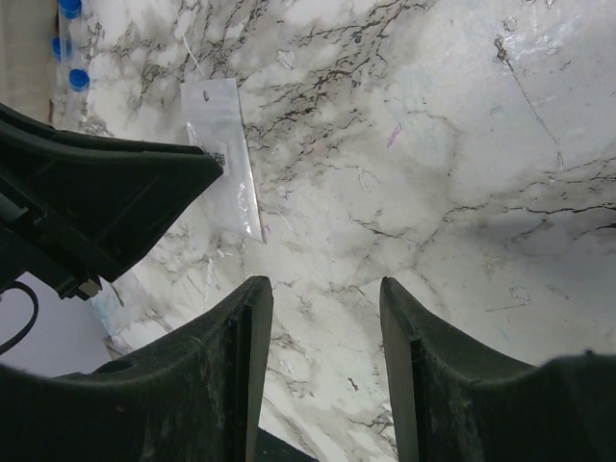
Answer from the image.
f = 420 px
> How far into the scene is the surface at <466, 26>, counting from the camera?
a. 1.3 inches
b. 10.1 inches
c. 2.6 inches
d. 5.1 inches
d
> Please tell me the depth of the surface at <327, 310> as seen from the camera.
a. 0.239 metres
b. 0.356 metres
a
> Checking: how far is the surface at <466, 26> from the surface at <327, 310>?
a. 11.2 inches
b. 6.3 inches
b
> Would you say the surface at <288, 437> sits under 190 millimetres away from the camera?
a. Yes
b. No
b
